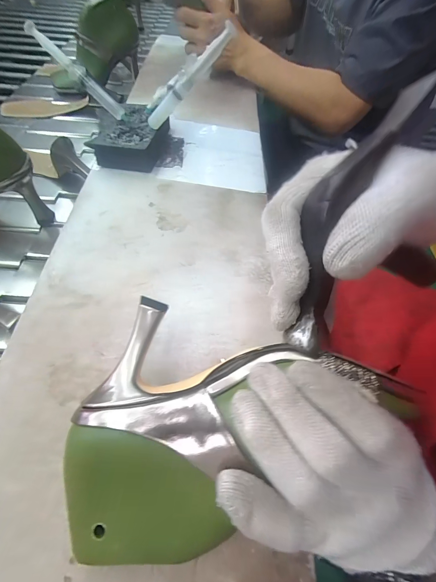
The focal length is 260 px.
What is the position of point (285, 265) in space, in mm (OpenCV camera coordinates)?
(38, -15, 146)

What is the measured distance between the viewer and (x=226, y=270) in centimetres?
28.6

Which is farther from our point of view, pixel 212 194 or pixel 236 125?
pixel 236 125

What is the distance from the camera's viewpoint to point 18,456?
0.601 ft

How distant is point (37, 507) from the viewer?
0.557ft

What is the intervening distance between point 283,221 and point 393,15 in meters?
0.55

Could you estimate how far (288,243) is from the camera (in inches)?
5.82

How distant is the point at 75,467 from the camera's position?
15.4cm

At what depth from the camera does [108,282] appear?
266 mm

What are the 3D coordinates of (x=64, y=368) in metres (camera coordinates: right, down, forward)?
(-0.130, 0.065, 0.217)

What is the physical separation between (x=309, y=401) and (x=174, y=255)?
0.21 m

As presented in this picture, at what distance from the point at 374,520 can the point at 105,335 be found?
0.747 feet

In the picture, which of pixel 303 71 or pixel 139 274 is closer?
pixel 139 274

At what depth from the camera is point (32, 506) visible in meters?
0.17

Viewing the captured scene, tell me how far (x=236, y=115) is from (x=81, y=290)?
0.45 metres

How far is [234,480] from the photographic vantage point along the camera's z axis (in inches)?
5.15

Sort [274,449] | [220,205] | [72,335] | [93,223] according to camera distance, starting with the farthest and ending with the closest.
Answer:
[220,205] → [93,223] → [72,335] → [274,449]

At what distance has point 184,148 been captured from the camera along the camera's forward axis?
0.41 metres

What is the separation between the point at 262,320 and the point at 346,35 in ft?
2.20

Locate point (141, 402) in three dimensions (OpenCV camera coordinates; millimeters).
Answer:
(-48, 70, 161)

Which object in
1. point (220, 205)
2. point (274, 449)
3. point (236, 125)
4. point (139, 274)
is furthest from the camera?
point (236, 125)

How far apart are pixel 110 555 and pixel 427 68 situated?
0.89 metres

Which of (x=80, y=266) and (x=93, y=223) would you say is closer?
(x=80, y=266)
